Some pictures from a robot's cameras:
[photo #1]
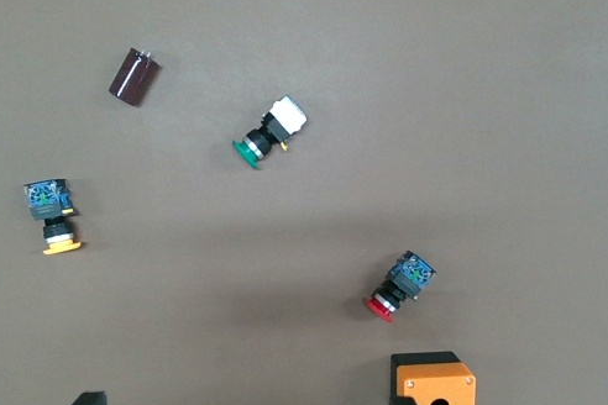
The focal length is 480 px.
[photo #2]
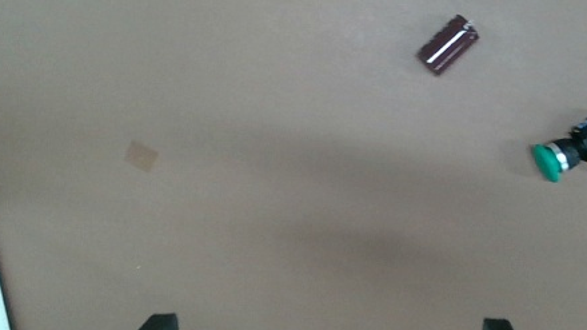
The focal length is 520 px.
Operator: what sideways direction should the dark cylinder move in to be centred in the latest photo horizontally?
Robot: left
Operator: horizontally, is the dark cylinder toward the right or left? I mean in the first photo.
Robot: left
